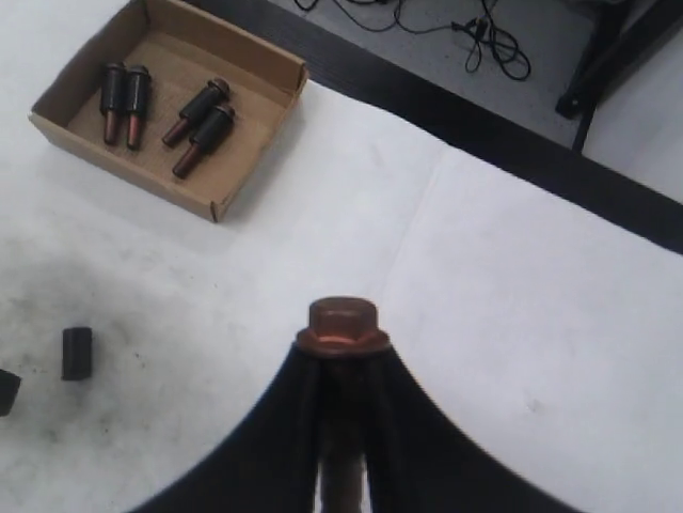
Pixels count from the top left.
The depth at the black strip at <480, 133> is 0.49m.
The distance of the copper bolt at <342, 324> from pixel <58, 269> is about 0.34m.
A string stretched from the black strip at <480, 133> to pixel <217, 26> would measure 0.25m.
The camera sees pixel <447, 56> at a depth of 1.42m.
The range from the camera to the sleeve at <75, 354> is 0.35m.
